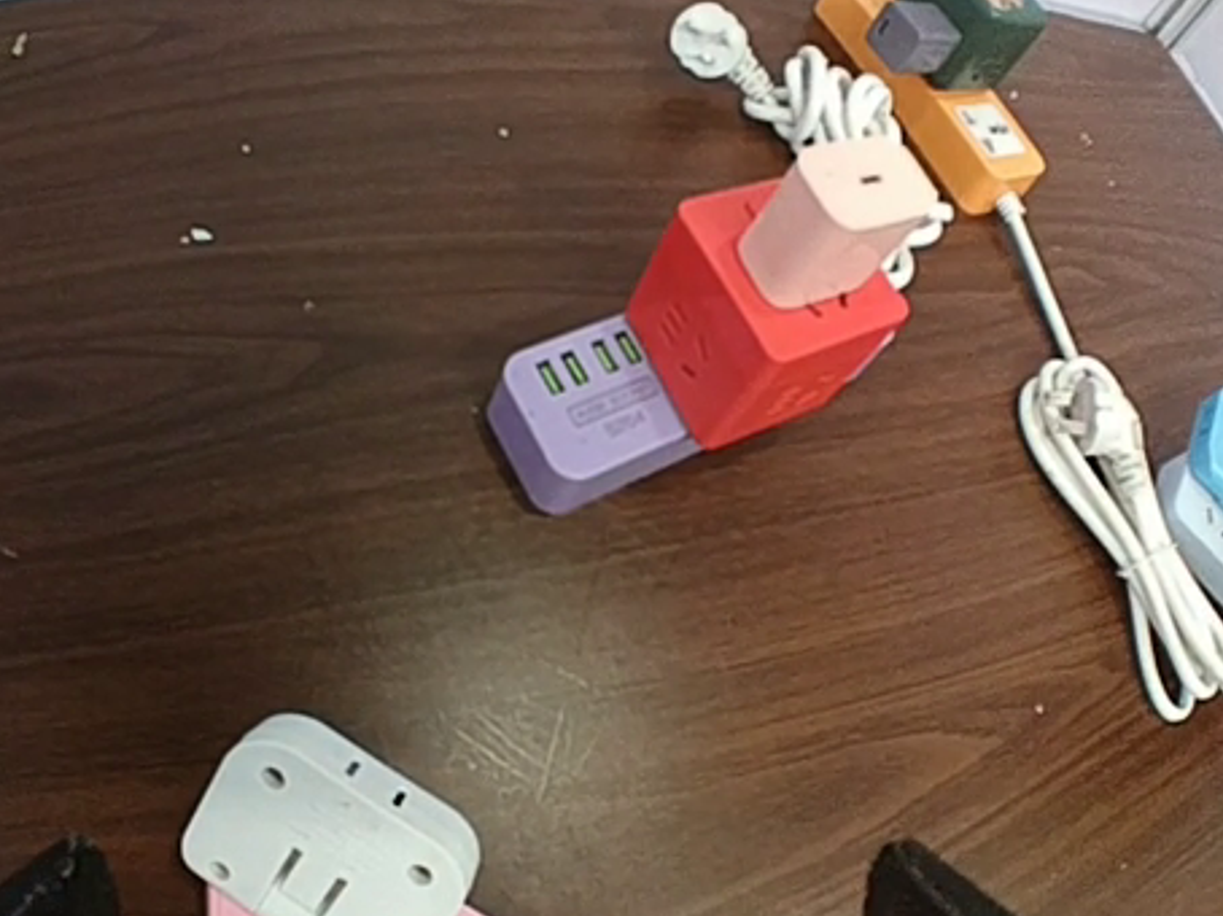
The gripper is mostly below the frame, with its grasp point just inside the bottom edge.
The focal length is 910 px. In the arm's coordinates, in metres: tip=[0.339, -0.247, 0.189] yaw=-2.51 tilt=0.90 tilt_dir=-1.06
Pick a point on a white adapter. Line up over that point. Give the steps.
White adapter: at (305, 831)
Where the gripper would land: (414, 879)
Offset right in the image ~ -0.025 m
Offset up in the image ~ 0.011 m
Image right, in the arm's axes = (cos(yaw), sin(yaw)) = (cos(-2.51), sin(-2.51)) = (-0.807, -0.590)
Image up, in the arm's axes = (-sin(yaw), cos(yaw)) = (0.590, -0.807)
Move = offset right * image right + offset up * image up = -0.025 * (-0.807, -0.590) + 0.011 * (0.590, -0.807) = (0.027, 0.006) m
Goal = tip + move = (0.339, -0.247) + (0.027, 0.006) = (0.366, -0.241) m
Distance to move = sqrt(0.027**2 + 0.006**2) = 0.028 m
Already lined up (within 0.02 m)? 0.028 >= 0.02, so no
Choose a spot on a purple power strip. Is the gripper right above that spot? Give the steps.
Purple power strip: at (585, 421)
Where the gripper would land: (414, 879)
Offset right in the image ~ 0.055 m
Offset up in the image ~ 0.141 m
Image right, in the arm's axes = (cos(yaw), sin(yaw)) = (cos(-2.51), sin(-2.51)) = (-0.807, -0.590)
Image up, in the arm's axes = (-sin(yaw), cos(yaw)) = (0.590, -0.807)
Move = offset right * image right + offset up * image up = 0.055 * (-0.807, -0.590) + 0.141 * (0.590, -0.807) = (0.039, -0.146) m
Goal = tip + move = (0.339, -0.247) + (0.039, -0.146) = (0.378, -0.393) m
Distance to move = sqrt(0.039**2 + (-0.146)**2) = 0.151 m
Lined up (within 0.02 m)? 0.151 >= 0.02, so no
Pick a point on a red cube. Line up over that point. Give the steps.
Red cube: at (747, 365)
Where the gripper would land: (414, 879)
Offset right in the image ~ 0.090 m
Offset up in the image ~ 0.137 m
Image right, in the arm's axes = (cos(yaw), sin(yaw)) = (cos(-2.51), sin(-2.51)) = (-0.807, -0.590)
Image up, in the arm's axes = (-sin(yaw), cos(yaw)) = (0.590, -0.807)
Move = offset right * image right + offset up * image up = 0.090 * (-0.807, -0.590) + 0.137 * (0.590, -0.807) = (0.008, -0.164) m
Goal = tip + move = (0.339, -0.247) + (0.008, -0.164) = (0.347, -0.411) m
Distance to move = sqrt(0.008**2 + (-0.164)**2) = 0.164 m
Already lined up (within 0.02 m)? 0.164 >= 0.02, so no
